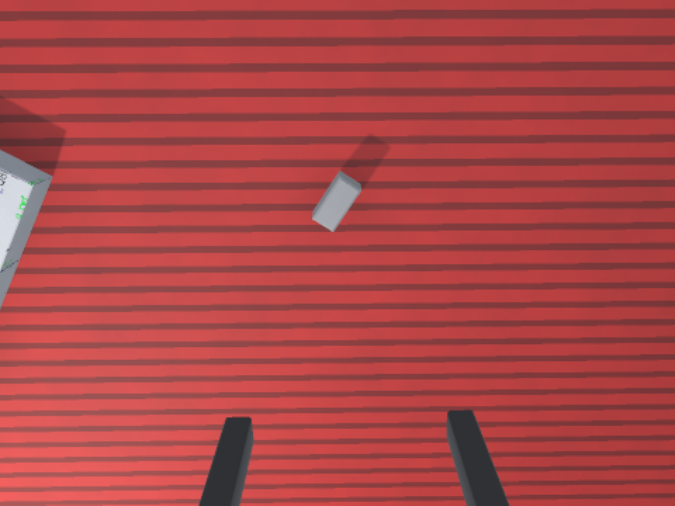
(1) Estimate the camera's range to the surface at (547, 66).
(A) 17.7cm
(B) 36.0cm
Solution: B
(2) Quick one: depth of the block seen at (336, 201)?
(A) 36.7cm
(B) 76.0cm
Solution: A
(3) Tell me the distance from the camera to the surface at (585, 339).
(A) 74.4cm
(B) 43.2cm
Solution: B
